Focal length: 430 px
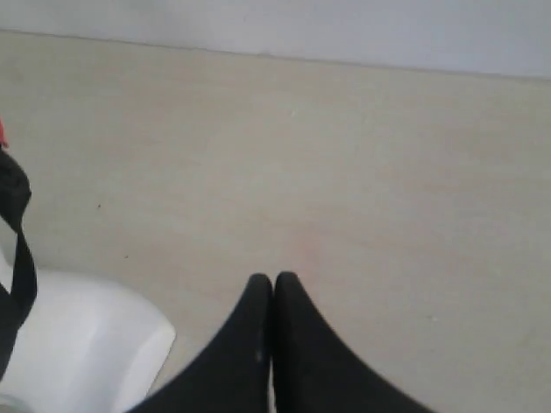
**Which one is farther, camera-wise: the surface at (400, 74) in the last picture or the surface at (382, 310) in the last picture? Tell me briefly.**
The surface at (400, 74) in the last picture is further.

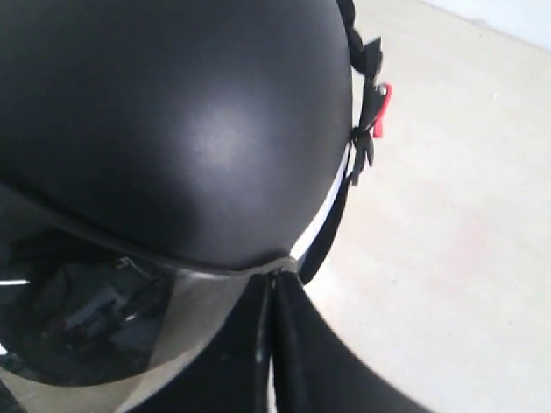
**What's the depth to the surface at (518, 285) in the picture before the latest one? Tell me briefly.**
Close to 16.3 inches.

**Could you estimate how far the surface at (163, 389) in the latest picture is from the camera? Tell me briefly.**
It's about 2.6 inches away.

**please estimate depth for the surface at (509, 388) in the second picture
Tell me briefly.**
Estimated at 16.6 inches.

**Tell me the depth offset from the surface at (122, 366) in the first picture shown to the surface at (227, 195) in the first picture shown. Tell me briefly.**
Roughly 5.3 inches farther from the camera.

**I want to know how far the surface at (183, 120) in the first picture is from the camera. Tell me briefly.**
The surface at (183, 120) in the first picture sits about 23.5 inches away.

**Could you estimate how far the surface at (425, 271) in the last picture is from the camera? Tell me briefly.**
The depth is 18.7 inches.

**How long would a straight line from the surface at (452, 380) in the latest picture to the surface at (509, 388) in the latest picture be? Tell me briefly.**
They're about 2.0 inches apart.

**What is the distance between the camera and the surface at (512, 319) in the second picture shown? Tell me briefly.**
The surface at (512, 319) in the second picture shown sits about 17.5 inches away.

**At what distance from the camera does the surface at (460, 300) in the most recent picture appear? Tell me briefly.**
I'd say 18.1 inches.

